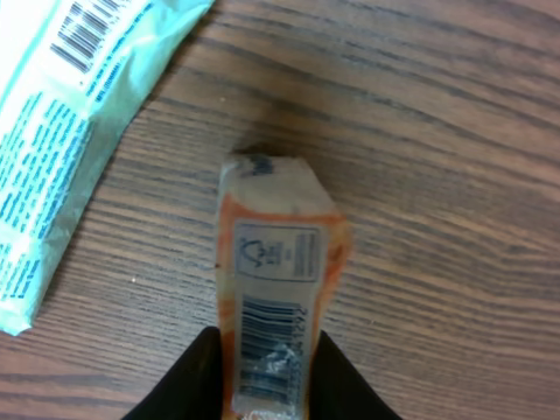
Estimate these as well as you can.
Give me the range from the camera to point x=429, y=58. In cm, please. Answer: 11.3 cm
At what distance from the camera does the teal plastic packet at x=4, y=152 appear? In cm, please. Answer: 10.1 cm
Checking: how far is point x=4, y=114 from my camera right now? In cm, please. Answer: 9.8 cm
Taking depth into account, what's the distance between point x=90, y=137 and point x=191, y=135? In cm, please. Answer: 3.1 cm
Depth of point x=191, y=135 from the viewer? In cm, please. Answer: 12.0 cm
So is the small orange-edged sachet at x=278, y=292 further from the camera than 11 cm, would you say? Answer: No
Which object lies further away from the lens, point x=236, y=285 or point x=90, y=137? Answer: Point x=90, y=137
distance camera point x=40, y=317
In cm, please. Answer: 14.3 cm
